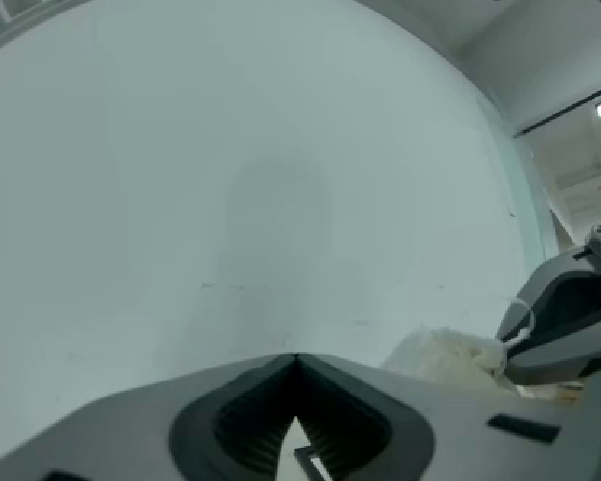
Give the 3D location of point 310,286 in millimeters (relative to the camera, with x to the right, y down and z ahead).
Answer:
(17, 78, 365)

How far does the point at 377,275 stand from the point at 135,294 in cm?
42.2

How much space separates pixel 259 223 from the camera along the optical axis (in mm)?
355

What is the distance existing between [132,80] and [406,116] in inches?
28.30

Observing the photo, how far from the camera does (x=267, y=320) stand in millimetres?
326

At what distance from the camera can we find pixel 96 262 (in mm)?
247

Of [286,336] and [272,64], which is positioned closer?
[286,336]

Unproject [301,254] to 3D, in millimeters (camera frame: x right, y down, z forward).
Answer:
(3, 23, 371)

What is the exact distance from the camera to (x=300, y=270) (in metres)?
0.36

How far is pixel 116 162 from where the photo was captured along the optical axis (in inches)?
11.07

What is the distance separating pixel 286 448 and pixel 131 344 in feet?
1.02

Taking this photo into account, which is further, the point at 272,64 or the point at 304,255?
the point at 272,64

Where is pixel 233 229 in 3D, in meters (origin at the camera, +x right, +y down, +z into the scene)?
(-0.106, -0.018, 0.337)

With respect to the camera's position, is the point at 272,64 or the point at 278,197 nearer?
the point at 278,197

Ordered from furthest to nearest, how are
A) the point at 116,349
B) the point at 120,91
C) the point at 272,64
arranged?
the point at 272,64
the point at 120,91
the point at 116,349

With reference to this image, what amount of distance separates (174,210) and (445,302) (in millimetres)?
622

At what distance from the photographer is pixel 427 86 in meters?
0.73

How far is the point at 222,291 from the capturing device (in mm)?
312

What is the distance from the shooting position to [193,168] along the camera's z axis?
0.33 meters

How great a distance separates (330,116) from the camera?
470 millimetres

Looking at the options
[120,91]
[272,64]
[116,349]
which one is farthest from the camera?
[272,64]

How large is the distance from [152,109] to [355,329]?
0.55m

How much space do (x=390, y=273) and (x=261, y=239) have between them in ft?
0.90
